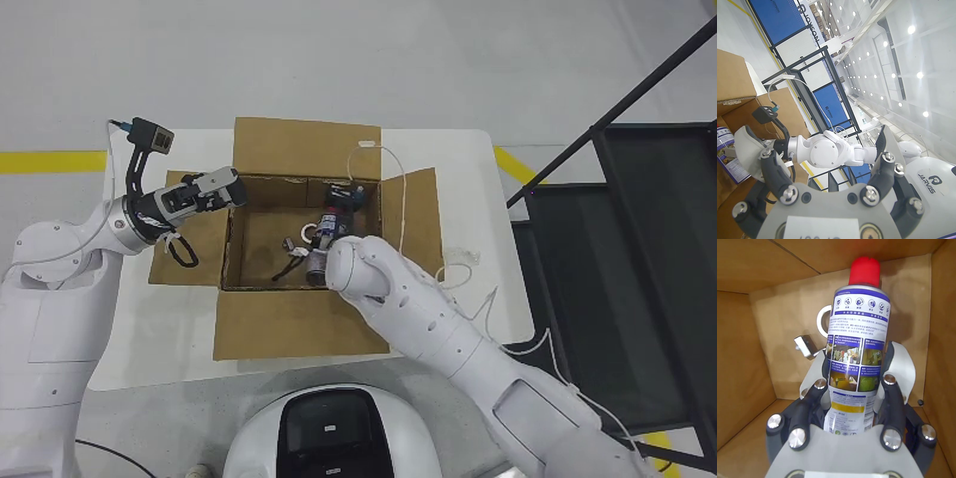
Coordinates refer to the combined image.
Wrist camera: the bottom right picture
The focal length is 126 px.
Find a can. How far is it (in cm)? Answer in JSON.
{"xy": [858, 323], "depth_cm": 10.6}
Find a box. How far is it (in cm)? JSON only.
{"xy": [726, 344], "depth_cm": 17.7}
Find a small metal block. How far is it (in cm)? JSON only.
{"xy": [804, 347], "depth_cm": 19.0}
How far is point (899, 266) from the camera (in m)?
0.154
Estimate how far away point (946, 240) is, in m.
0.108
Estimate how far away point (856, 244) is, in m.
0.119
